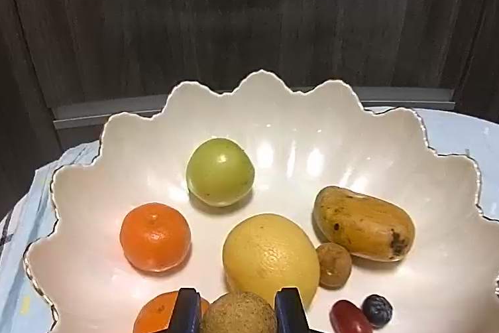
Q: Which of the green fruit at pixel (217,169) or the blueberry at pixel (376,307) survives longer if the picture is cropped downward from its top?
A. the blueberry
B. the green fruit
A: A
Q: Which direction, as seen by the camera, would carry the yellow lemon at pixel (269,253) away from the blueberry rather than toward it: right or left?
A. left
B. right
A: A
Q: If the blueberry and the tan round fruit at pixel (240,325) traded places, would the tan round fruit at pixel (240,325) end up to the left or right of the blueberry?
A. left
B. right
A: B
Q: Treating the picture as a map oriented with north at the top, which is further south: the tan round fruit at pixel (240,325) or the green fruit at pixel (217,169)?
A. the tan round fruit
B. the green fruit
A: A
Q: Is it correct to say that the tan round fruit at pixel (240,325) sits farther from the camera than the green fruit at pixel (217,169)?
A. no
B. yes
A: A
